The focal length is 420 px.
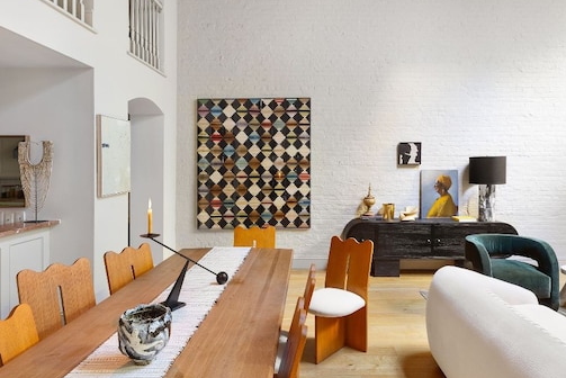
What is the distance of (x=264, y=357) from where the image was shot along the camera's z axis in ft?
4.50

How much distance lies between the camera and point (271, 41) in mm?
5496

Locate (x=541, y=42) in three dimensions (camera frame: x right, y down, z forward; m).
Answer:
(3.38, -1.92, 5.41)

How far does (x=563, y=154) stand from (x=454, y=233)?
1.90 m

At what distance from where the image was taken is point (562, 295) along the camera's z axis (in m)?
4.10

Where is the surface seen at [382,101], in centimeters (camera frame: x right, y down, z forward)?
(130, -115, 550)

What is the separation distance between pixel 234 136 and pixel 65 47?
9.12ft

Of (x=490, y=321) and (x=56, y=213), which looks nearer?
(x=490, y=321)

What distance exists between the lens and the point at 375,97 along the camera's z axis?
5497 millimetres

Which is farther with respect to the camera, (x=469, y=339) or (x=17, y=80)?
(x=17, y=80)

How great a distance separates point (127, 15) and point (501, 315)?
395 centimetres

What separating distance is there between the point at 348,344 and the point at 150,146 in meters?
3.43

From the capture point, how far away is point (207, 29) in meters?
5.53

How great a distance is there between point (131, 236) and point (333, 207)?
2636 millimetres

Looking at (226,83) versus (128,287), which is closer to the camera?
(128,287)

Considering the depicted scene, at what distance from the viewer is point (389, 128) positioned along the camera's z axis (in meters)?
5.51

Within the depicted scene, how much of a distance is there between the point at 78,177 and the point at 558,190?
5641 mm

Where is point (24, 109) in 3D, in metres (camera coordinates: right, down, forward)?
(-2.03, -0.63, 3.33)

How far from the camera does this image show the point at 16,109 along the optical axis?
3.32m

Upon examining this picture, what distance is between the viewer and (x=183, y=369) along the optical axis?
1.29 meters

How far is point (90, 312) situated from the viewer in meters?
1.81

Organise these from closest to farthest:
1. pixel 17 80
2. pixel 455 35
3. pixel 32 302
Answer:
pixel 32 302, pixel 17 80, pixel 455 35

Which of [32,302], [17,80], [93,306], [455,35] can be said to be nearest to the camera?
[32,302]
